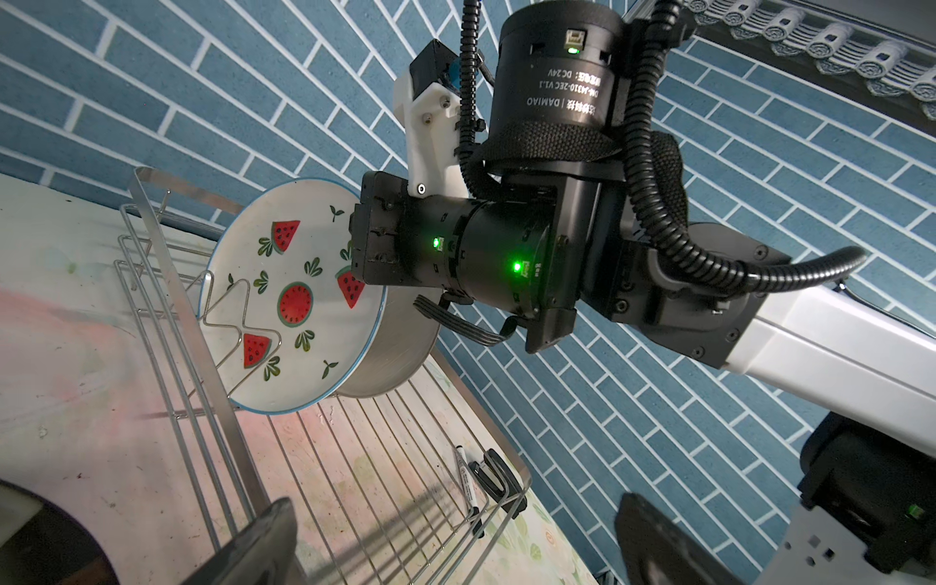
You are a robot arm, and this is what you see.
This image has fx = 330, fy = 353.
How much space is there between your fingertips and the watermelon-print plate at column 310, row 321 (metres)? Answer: Approx. 0.239 metres
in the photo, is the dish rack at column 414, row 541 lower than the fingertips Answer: Yes
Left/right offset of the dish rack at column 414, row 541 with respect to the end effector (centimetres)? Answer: Left: 4.0 centimetres
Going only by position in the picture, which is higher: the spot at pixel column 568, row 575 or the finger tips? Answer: The finger tips
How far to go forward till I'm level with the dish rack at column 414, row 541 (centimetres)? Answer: Approx. 15.4 centimetres
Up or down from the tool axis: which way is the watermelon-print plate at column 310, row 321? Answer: Down
